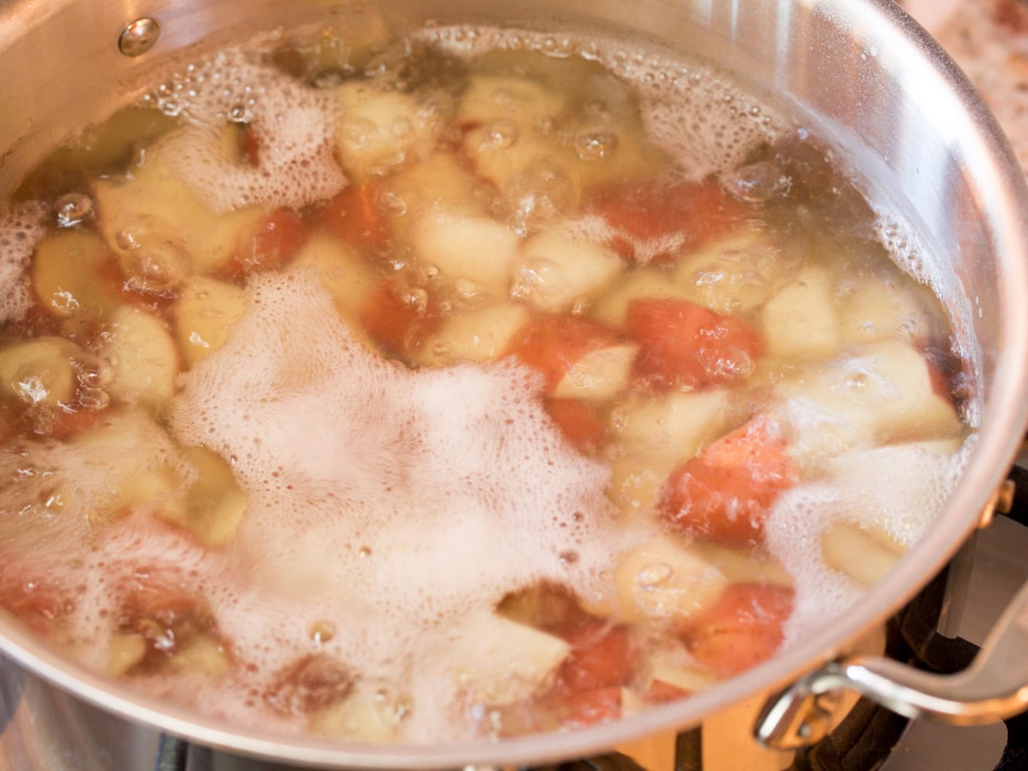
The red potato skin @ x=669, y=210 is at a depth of 17.3 in.
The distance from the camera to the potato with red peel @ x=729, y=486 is 15.1 in.
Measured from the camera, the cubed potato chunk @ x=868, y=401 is 15.6 in away.
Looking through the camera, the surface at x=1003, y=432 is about 13.0 in away.
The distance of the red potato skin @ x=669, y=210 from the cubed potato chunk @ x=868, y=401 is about 3.1 in.
